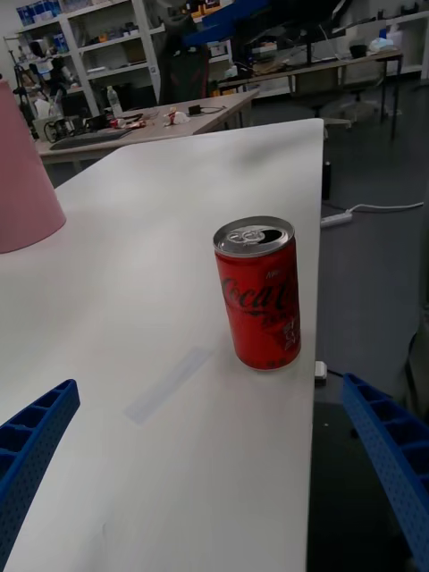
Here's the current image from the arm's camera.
I need the length of the can at (258,273).
Answer:
11.0 centimetres
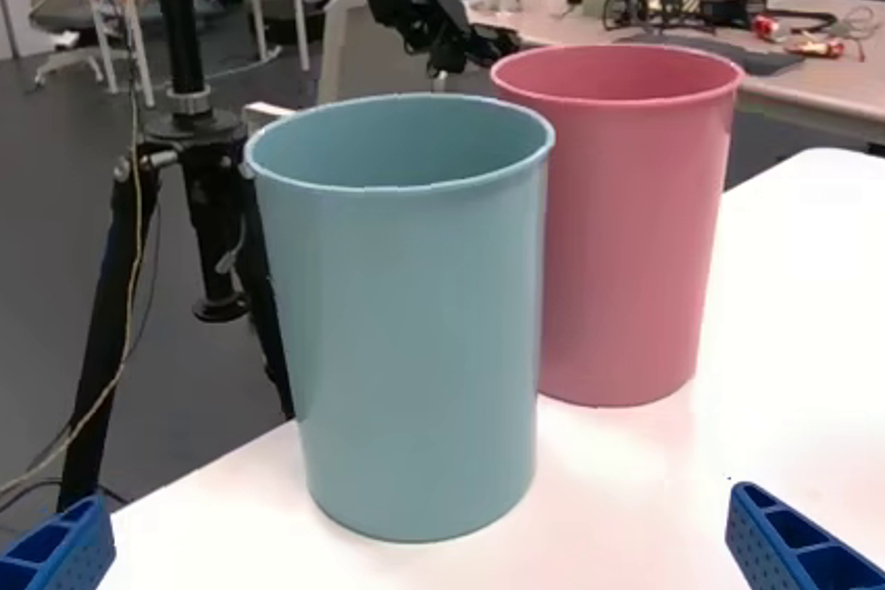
I need the length of the light blue bin at (409,272).
Answer:
26.6 centimetres
